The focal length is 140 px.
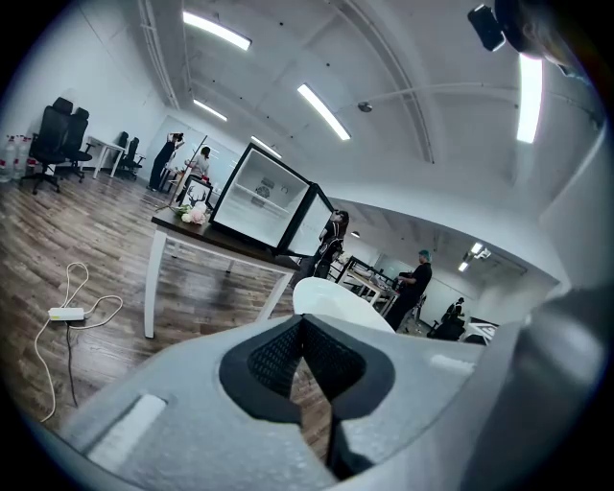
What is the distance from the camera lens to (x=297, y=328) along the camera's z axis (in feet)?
0.312

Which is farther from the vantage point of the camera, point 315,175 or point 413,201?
point 315,175

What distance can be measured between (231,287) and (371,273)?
2352 millimetres

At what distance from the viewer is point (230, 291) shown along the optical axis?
1.514 meters

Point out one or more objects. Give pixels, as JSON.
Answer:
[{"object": "plate", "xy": [336, 305]}]

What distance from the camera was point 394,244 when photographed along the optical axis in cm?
452.1

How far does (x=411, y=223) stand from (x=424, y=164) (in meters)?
2.072

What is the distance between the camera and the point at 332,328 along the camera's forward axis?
8.6cm

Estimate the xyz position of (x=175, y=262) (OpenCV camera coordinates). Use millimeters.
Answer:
(-1486, 214, 1331)

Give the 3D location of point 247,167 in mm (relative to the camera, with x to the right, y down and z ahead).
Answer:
(-359, -486, 824)

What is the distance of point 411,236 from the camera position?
424.5 centimetres

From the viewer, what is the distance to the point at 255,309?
57.43 inches

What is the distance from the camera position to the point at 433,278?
4354mm

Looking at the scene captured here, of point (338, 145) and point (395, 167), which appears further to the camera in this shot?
point (338, 145)

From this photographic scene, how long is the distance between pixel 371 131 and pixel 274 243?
10.368 feet

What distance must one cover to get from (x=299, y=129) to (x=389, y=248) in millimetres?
4640

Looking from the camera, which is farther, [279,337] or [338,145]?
[338,145]

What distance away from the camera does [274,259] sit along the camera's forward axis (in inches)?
31.61
